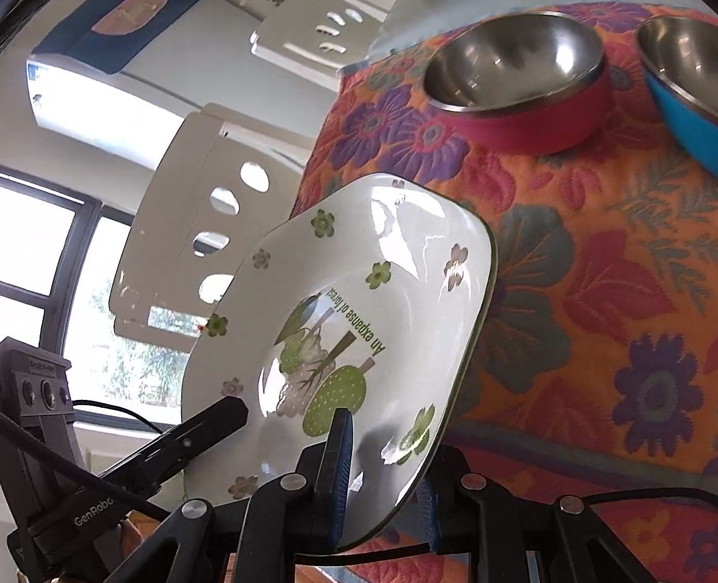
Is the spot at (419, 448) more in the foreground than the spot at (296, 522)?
no
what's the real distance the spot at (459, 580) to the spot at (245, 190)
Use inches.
19.1
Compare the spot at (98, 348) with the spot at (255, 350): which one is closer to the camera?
spot at (255, 350)
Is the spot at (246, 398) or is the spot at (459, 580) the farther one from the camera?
spot at (246, 398)
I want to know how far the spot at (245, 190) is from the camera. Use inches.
17.0
